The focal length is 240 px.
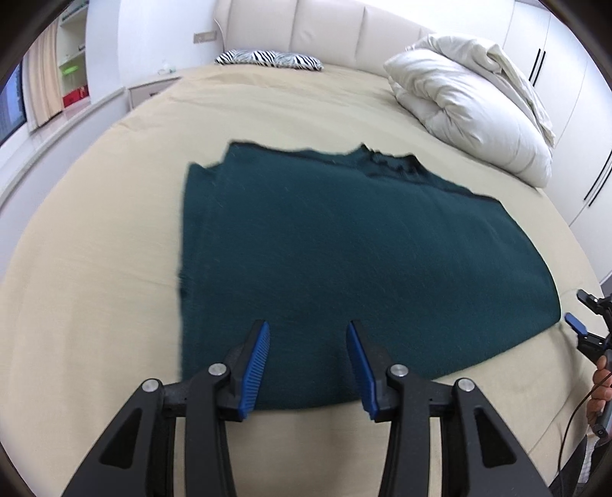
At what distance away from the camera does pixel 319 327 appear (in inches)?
5.74

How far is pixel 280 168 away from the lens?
224 mm

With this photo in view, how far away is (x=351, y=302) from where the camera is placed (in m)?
0.16

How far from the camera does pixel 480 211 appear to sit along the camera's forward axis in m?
0.28

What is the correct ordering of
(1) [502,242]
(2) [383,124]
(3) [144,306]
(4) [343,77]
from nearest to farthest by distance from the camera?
(3) [144,306]
(1) [502,242]
(2) [383,124]
(4) [343,77]

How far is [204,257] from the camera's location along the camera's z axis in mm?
158

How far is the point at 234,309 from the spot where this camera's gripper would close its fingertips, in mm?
47

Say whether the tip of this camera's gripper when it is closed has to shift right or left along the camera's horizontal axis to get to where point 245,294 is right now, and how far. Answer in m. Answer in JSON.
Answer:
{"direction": "left", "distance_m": 0.040}

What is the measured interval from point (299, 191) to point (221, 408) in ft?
0.62

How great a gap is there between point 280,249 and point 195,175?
12.5cm

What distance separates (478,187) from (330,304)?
0.43 meters

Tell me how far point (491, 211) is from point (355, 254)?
1.020 ft

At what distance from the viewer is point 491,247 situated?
0.23 m

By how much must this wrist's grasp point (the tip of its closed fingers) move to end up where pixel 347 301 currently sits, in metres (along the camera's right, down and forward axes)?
(0.029, -0.010, 0.030)

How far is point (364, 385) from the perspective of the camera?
0.249ft

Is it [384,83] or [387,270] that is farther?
[384,83]

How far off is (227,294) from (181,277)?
0.122 ft

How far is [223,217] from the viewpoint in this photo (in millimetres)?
177

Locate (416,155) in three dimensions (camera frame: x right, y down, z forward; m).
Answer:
(0.202, -0.201, 0.363)

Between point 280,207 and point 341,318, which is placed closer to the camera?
point 341,318

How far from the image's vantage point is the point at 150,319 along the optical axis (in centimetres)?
12.9

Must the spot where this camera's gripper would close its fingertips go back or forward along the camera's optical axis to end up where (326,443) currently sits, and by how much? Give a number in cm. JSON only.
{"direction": "back", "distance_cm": 2.2}

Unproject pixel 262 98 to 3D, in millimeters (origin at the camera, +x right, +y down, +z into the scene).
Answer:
(-100, -375, 424)

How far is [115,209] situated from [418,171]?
0.40 m

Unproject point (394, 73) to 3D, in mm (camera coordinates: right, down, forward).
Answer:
(311, -673, 574)

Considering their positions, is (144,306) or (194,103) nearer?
(144,306)

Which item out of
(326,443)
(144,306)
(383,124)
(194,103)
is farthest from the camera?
(383,124)
